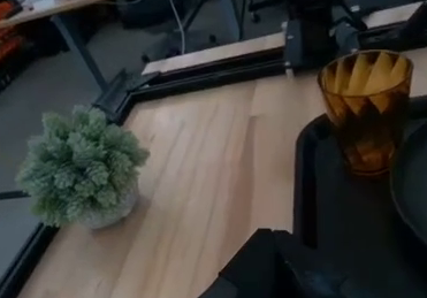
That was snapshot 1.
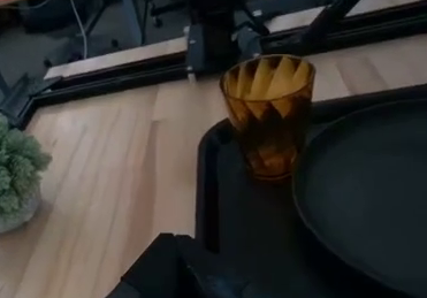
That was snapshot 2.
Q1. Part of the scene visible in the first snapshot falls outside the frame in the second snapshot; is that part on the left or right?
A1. left

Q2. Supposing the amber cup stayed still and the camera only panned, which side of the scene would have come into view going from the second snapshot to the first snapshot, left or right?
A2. left

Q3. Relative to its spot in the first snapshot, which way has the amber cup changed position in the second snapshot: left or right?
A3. left

